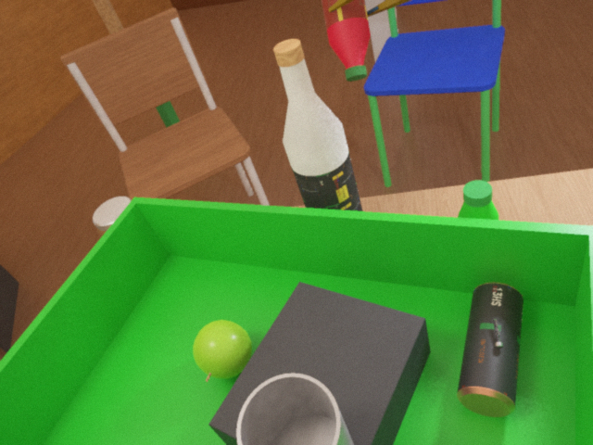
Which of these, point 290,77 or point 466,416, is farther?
point 290,77

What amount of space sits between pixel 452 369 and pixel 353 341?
118 millimetres

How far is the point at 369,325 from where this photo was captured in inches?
20.40

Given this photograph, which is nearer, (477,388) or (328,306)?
(477,388)

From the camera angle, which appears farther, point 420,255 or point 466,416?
point 420,255

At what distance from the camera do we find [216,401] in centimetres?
58.0

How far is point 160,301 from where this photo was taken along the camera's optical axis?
72.4cm

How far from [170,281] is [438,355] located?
41.3cm

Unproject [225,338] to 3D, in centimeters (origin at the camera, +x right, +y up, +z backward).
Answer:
(-8.2, -13.4, -56.0)

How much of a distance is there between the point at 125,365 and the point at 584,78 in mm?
2313

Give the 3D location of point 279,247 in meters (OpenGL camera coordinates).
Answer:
(-0.023, -0.034, -0.666)

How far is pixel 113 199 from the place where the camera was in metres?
0.787

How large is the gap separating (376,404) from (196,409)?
236 millimetres

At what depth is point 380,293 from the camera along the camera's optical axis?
0.629m

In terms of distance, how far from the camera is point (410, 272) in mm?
605

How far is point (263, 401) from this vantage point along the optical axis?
15.93 inches

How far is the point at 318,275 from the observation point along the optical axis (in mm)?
678
